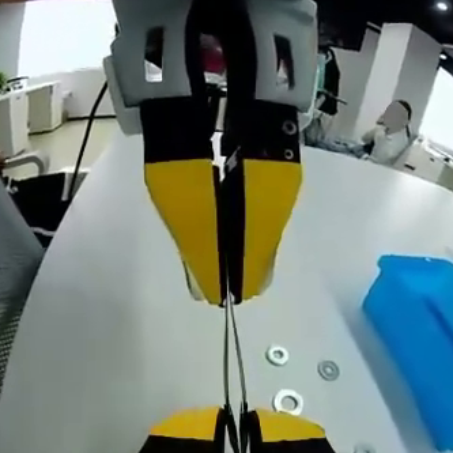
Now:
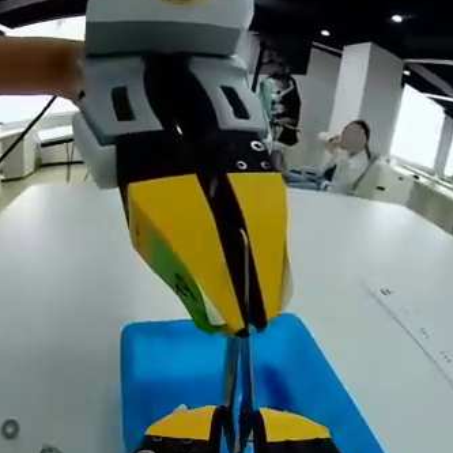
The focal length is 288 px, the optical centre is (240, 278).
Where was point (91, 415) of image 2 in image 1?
[343, 332]
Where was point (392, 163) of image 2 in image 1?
[424, 144]
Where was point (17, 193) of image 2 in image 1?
[47, 145]
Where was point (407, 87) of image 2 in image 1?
[441, 70]
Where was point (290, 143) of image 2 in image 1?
[331, 112]
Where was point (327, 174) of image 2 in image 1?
[366, 148]
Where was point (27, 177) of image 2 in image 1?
[55, 130]
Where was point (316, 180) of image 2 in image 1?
[356, 152]
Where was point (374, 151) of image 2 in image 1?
[413, 131]
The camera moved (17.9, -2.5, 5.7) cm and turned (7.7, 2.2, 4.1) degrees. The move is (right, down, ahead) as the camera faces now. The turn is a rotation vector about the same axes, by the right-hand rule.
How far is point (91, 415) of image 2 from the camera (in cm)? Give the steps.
In image 1: (343, 332)
Lens distortion: too large to triangulate
Estimated depth ≈ 15.8 cm
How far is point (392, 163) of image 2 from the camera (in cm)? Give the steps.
In image 1: (424, 144)
Lens distortion: too large to triangulate
Estimated depth ≈ 282.1 cm
